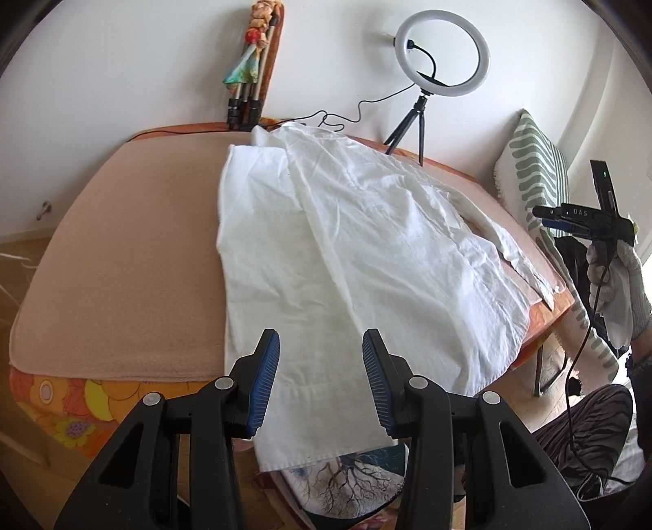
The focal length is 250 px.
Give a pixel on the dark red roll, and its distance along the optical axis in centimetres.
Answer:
No dark red roll in view.
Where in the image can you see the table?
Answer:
(122, 253)
